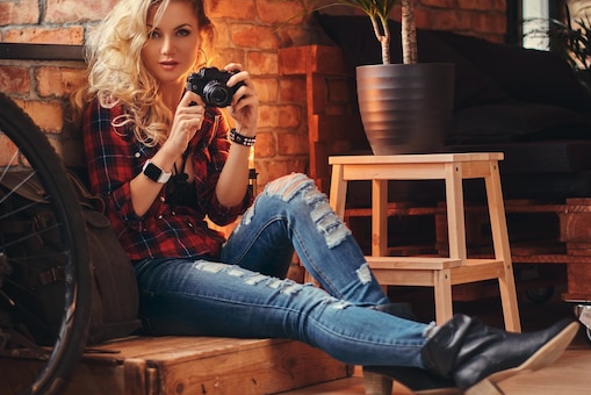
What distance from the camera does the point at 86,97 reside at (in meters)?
2.87

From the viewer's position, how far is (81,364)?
245 cm

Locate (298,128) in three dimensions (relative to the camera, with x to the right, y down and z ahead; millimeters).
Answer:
(10, -207, 3847)

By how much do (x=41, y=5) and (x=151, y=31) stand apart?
2.61ft

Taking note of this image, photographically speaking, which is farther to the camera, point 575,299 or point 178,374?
point 575,299

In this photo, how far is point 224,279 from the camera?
2629 mm

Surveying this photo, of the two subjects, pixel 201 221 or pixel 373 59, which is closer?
pixel 201 221

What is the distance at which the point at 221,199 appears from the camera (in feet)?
9.40

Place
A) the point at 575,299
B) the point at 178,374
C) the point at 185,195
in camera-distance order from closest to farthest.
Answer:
the point at 178,374
the point at 185,195
the point at 575,299

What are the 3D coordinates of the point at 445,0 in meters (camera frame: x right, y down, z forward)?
(0.53, -0.70, 4.56)

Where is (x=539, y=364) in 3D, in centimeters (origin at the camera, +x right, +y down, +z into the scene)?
(45, 31, 235)

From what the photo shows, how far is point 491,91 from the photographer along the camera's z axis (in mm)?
3921

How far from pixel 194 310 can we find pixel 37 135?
548 mm

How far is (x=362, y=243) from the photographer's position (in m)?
3.87

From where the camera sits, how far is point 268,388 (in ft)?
8.74

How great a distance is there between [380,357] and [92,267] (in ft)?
1.87

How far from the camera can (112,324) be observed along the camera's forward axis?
101 inches

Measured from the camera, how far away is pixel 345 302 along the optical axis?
2.52m

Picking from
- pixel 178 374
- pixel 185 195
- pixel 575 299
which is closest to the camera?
pixel 178 374

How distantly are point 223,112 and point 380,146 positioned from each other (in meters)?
0.48

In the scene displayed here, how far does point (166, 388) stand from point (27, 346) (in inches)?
10.9

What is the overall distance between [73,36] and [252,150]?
586 mm
